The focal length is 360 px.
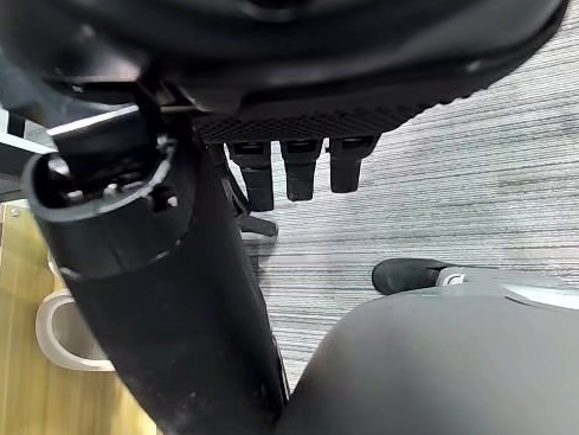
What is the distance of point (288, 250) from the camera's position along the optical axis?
678mm

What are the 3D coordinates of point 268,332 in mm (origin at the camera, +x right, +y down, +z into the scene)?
(-5, 26, 79)

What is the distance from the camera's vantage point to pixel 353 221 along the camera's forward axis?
0.634 meters

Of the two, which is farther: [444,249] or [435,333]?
[444,249]

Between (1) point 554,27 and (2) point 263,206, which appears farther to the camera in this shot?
(2) point 263,206

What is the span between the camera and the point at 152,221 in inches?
1.93

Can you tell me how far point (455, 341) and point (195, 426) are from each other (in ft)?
0.250

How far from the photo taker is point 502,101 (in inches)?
23.10

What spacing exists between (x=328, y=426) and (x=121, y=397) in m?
0.456

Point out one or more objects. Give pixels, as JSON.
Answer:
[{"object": "grey floor", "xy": [545, 160]}]

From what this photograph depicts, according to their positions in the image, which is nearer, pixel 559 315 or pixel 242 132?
pixel 242 132

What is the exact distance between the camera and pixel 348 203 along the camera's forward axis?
643 millimetres

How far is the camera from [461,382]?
0.306ft

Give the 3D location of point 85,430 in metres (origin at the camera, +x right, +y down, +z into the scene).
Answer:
(-0.273, 0.286, 0.449)

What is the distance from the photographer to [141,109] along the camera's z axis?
51 millimetres

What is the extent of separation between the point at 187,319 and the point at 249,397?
2.8cm

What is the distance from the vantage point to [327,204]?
65.8cm

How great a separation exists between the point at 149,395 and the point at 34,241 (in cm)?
52.3
